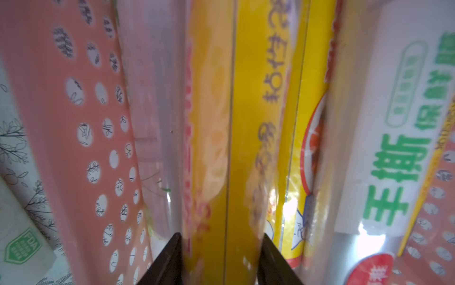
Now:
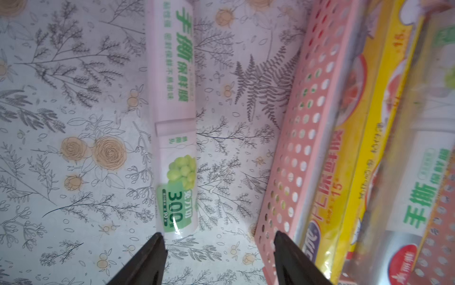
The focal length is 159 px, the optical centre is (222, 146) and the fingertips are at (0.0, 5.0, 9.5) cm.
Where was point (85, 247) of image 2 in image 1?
out of view
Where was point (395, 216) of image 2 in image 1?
[349, 207]
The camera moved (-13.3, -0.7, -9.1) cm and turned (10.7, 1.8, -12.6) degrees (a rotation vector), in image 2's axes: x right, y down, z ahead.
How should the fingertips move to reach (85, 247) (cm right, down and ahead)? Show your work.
In image 1: out of view, so can't triangulate
Estimated depth ≈ 20.5 cm
Right of the camera ≈ -17.7 cm
Down from the camera ≈ 12.2 cm
From the fingertips = (right, down, depth) − fingertips = (-17.7, 12.2, 20.5) − (0.0, 5.0, 9.5) = (-17.7, 7.2, 11.0) cm
If I closed now, would that point be between the fingertips? no
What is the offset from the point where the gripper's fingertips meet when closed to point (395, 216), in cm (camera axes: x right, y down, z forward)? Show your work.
In image 1: (349, 207)
Lens distortion: small
With the camera's turn undone = (349, 207) rotated by (-10.7, -1.8, 12.6) degrees = (334, 271)
Disparity in x = 334 − 395 = -61 px
Pixels from centre = 334 − 222 = 112 px
Depth = (focal length × move right − pixels from centre × move ahead) / disparity = (159 × (-13.3) − 112 × (-9.1)) / (-61) = (-2114.7 − (-1019.2)) / (-61) = -1095.5 / (-61) = 18.0 cm
Right of the camera ≈ 19.7 cm
Down from the camera ≈ 7.3 cm
From the fingertips = (right, down, depth) − fingertips = (19.7, 7.3, 18.0) − (0.0, 5.0, 9.5) = (19.7, 2.3, 8.5) cm
If I closed now, would that point be between the fingertips? no
